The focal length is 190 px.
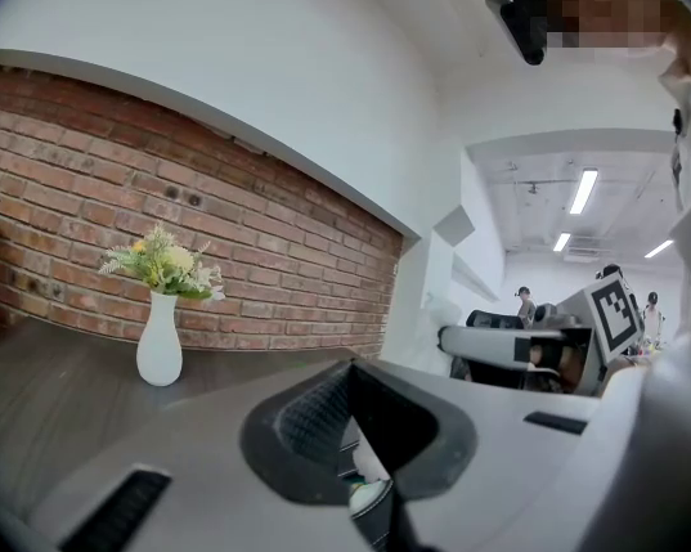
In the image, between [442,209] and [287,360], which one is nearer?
[287,360]

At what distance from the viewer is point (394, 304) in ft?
3.768

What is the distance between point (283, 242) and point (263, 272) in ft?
0.426

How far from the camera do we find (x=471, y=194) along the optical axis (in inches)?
42.82

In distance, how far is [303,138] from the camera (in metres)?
0.529

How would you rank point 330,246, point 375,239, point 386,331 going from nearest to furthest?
point 330,246 < point 375,239 < point 386,331

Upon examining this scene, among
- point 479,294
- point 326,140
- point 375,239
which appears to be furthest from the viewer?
point 479,294

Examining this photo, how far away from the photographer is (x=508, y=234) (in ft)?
12.311

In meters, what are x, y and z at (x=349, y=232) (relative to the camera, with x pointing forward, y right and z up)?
(0.883, 0.018, 0.203)

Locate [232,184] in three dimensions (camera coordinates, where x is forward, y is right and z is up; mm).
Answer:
(531, -361, 288)

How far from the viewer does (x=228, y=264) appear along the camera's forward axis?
1.840ft

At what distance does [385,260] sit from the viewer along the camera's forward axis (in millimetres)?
1085

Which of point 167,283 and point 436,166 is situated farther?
point 436,166

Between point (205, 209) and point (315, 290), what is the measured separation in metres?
0.497

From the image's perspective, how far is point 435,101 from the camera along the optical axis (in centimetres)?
117.7

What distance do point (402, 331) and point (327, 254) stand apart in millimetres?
636

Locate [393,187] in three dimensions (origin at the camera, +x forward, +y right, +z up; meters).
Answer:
(0.856, 0.226, 0.422)

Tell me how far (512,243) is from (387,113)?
16.933ft

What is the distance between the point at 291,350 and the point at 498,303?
5198 millimetres

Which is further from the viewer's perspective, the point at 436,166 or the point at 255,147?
the point at 436,166

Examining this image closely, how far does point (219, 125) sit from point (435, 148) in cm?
124.9

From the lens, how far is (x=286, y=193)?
660 mm

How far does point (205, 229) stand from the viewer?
0.500m
